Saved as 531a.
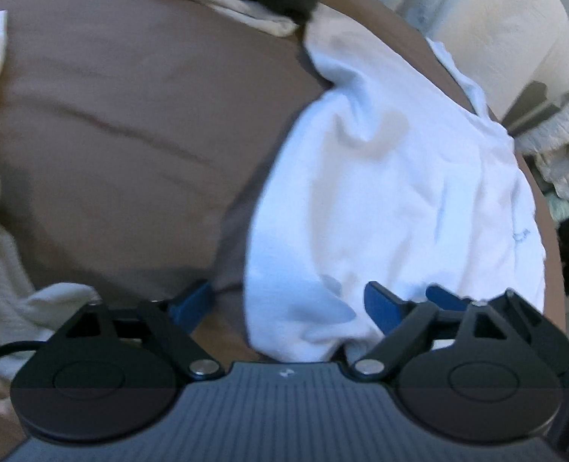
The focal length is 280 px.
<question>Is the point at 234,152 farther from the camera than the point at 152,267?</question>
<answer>Yes</answer>
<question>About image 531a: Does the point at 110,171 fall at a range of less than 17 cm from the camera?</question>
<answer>Yes</answer>
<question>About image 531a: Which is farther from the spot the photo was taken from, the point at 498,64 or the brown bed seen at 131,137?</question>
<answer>The point at 498,64</answer>
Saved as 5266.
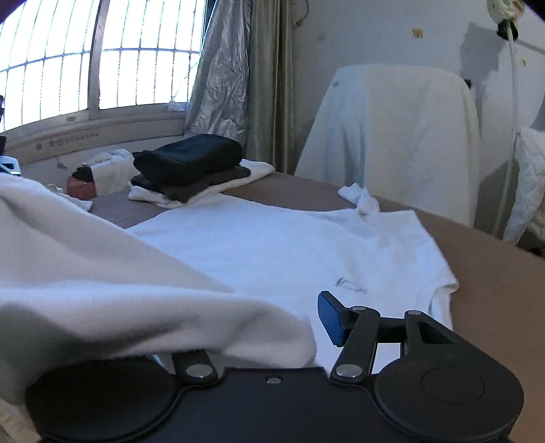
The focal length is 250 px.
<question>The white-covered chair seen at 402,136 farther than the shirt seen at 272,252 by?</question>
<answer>43.6 cm</answer>
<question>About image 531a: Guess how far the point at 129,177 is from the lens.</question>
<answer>12.4 cm</answer>
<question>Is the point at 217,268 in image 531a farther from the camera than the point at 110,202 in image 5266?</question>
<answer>No</answer>
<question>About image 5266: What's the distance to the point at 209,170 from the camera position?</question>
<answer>73.4 cm</answer>
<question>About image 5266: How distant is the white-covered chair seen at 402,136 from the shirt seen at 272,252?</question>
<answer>81.7 cm</answer>
